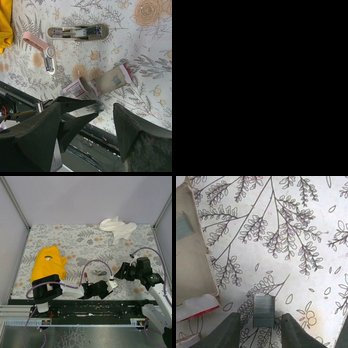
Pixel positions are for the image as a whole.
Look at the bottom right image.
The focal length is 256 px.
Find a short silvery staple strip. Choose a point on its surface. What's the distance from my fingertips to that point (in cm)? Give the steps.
Where the fingertips would meet: at (259, 318), depth: about 14.9 cm
Short silvery staple strip: at (264, 310), depth: about 15.2 cm
Forward = object depth - fingertip depth = 15.2 - 14.9 = 0.3 cm
Right of the fingertips: about 0.3 cm
Down from the fingertips: about -0.4 cm
Total distance = sqrt(forward^2 + right^2 + down^2) = sqrt(0.3^2 + 0.3^2 + (-0.4)^2) = 0.6 cm
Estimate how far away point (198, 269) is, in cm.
15.2
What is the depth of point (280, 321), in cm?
15.3
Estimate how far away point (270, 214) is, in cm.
15.5
